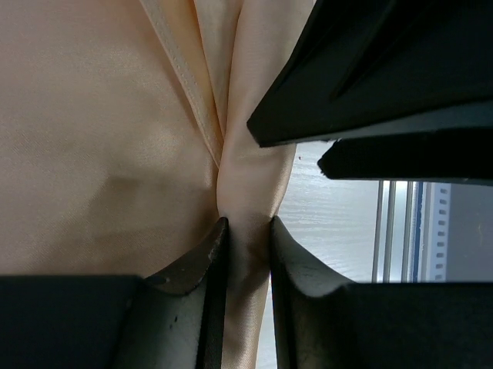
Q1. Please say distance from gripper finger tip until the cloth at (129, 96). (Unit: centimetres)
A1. About 7.9 cm from the cloth.

